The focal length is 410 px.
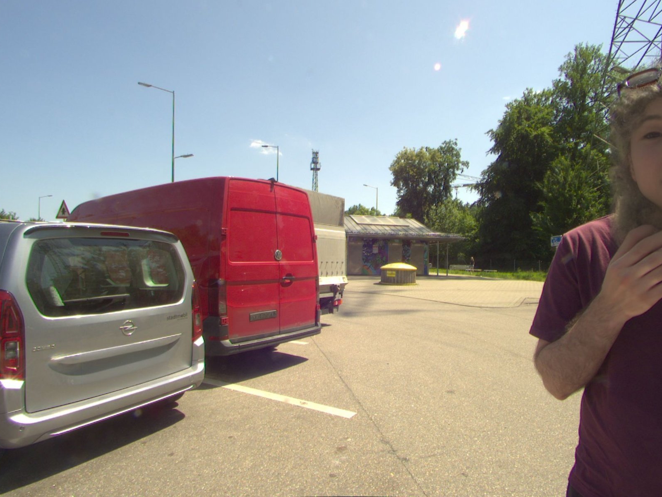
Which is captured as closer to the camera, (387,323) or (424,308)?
(387,323)

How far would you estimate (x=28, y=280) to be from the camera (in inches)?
114

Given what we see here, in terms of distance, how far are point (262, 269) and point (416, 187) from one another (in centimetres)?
6163

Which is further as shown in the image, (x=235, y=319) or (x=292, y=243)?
(x=292, y=243)

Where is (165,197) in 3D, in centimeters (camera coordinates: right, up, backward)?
(-231, 68, -579)

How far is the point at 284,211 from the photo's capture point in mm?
5719

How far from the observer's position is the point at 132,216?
20.6ft

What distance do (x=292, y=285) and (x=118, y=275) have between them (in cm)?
263

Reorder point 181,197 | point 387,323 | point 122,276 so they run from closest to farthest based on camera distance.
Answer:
point 122,276 < point 181,197 < point 387,323

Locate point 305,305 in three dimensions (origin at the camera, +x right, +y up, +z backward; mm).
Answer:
(-367, -803, -5950)

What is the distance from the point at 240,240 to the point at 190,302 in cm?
132

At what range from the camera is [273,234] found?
5523 millimetres

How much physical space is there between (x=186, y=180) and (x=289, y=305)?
2.14 m

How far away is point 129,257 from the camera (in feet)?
13.7

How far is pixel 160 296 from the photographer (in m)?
3.80

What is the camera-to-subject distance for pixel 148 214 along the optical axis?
6004 mm

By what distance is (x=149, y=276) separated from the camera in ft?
14.5

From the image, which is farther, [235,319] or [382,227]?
[382,227]

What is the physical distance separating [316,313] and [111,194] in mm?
3850

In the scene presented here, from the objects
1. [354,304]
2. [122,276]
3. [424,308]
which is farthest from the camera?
[354,304]

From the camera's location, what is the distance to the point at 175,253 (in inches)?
155

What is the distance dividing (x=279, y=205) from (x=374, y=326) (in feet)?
14.8

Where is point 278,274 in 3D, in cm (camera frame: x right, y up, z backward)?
(-70, -34, -552)
